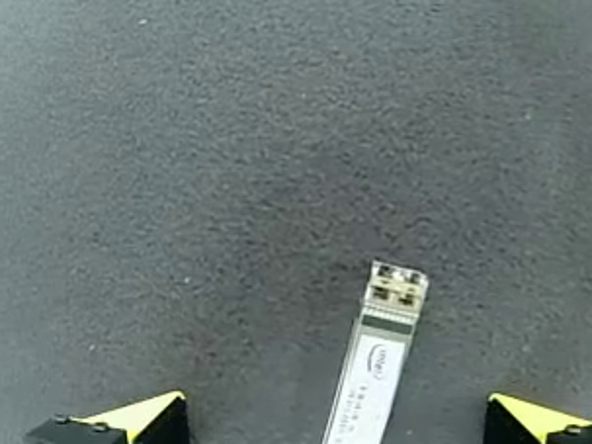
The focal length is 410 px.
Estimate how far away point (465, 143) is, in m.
0.104
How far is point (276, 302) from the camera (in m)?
0.104
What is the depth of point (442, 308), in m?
0.105
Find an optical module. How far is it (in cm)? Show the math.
Position in the image: (372, 394)
Edges: (344, 362), (399, 378)
Apparent size = √((399 - 344)² + (378 - 362)²) = 57 px
True size ≈ 1.4 cm
Distance = focal length · true size / apparent size = 410 · 1.4 / 57 = 10.1 cm
